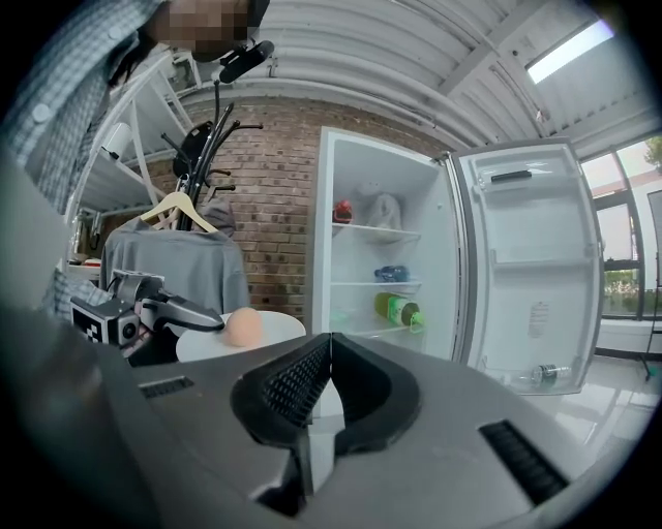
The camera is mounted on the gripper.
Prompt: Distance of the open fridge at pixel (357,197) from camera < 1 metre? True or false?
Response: True

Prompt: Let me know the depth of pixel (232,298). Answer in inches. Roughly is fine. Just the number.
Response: 16

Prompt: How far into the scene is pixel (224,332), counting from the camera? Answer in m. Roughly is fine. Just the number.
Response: 0.16

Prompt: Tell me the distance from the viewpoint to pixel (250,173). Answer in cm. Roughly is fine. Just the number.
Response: 88

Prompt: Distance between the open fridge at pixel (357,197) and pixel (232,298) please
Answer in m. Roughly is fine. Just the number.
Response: 0.67

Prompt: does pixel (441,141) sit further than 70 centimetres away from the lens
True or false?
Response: True

